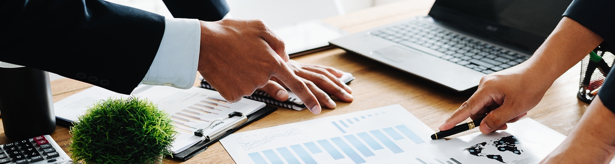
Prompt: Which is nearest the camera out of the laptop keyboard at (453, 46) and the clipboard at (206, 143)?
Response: clipboard

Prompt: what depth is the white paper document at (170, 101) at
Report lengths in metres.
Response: 0.876

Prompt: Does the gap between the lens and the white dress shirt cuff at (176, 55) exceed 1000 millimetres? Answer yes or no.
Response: no

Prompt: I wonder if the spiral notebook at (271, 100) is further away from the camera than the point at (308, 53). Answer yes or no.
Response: no

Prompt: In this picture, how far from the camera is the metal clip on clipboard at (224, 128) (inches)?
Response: 30.8

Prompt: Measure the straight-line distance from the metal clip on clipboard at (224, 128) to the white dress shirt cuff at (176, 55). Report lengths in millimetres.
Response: 123

